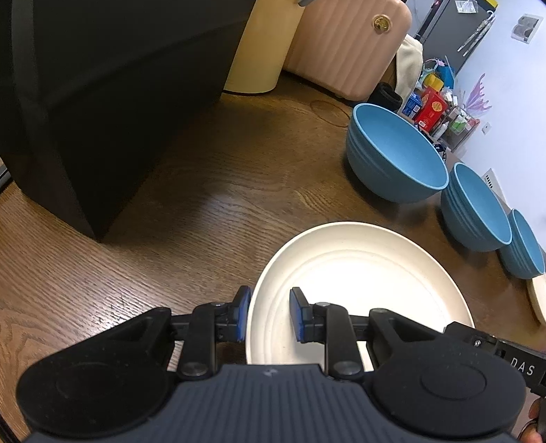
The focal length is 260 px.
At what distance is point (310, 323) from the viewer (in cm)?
10.5

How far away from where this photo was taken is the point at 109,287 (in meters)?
0.167

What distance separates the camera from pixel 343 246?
0.201 m

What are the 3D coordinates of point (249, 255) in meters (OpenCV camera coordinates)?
(-0.020, 0.029, 0.221)

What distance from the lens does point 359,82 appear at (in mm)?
409

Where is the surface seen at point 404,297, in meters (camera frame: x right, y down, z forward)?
(0.110, 0.063, 0.194)

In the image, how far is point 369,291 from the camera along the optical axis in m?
0.192

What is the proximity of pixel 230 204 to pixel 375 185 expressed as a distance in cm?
16.2

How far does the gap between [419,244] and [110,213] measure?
1.129 feet

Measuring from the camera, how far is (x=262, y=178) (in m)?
0.277

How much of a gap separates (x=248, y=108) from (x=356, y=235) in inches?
9.67

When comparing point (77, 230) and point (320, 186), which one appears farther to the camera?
point (320, 186)

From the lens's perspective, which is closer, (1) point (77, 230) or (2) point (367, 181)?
(1) point (77, 230)

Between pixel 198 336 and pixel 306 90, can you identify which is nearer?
pixel 198 336

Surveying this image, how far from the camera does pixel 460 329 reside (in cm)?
16.5

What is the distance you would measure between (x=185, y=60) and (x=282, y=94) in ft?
0.826

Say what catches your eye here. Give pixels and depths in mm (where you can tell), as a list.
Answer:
- blue bowls [394, 159]
- counter [210, 191]: 246 mm

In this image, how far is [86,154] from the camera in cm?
12.5
